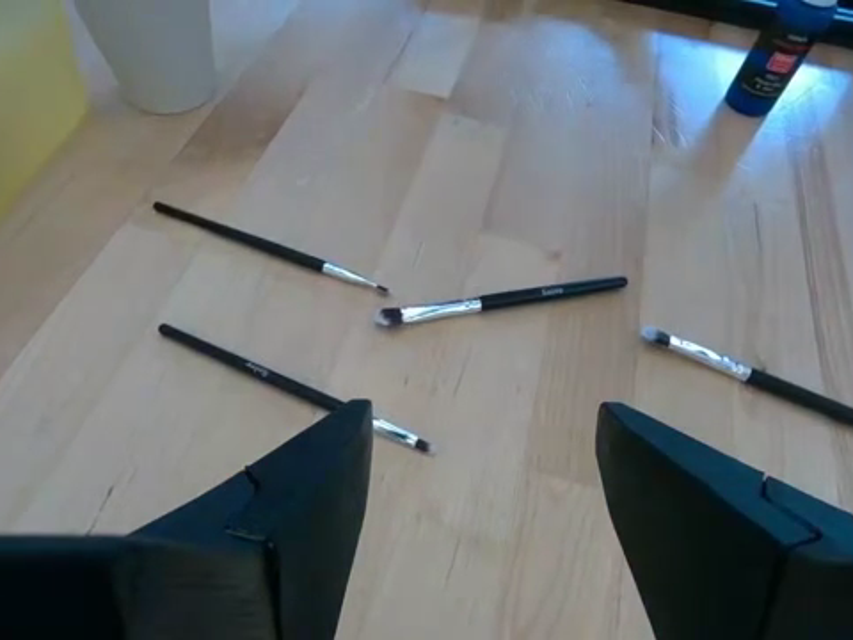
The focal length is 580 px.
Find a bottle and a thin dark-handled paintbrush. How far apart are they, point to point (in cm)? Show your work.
Bottle: at (786, 41), depth ≈ 36.9 cm
Thin dark-handled paintbrush: at (288, 255), depth ≈ 30.4 cm
Difference in the image plane ≈ 33.9 cm
Depth difference = 36.9 - 30.4 = 6.5 cm
Distance = √(difference in the image plane² + depth difference²) = √(33.9² + 6.5²) = 34.5 cm
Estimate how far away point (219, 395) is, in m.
0.259
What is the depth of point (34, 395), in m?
0.252
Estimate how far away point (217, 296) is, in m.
0.289
